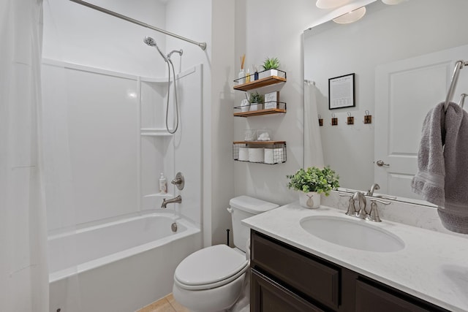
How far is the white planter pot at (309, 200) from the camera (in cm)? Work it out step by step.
Opposite edges: (299, 200), (320, 200)
Physical size ≈ 13.3 cm
Apparent size = 320 − 299 = 21 px
Focal length ≈ 210 px
Depth = focal length × physical size / apparent size = 210 × 13.3 / 21 = 133.0 cm
